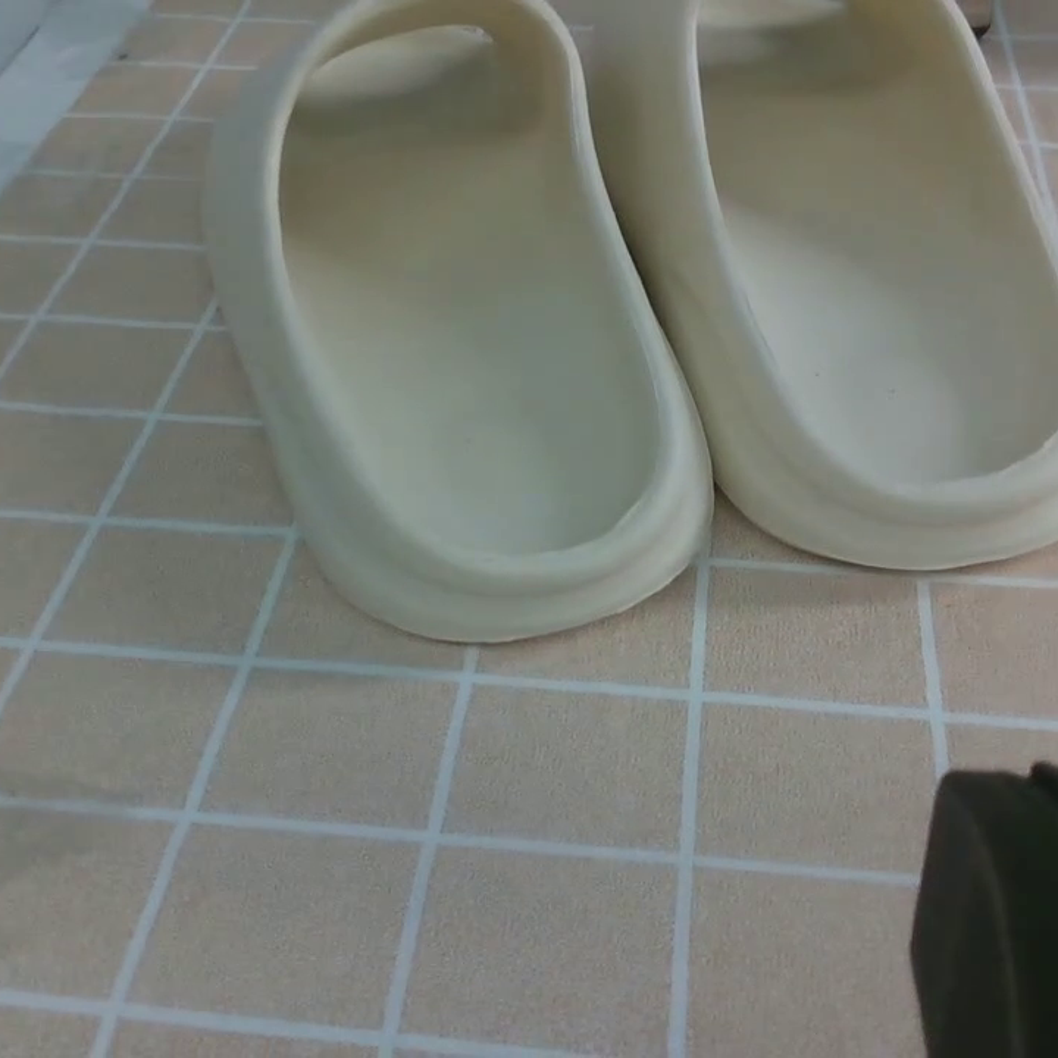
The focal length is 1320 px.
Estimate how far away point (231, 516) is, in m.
0.322
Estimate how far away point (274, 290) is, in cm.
30.8
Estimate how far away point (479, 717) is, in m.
0.274
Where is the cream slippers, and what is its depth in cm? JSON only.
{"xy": [632, 300], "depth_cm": 31.3}
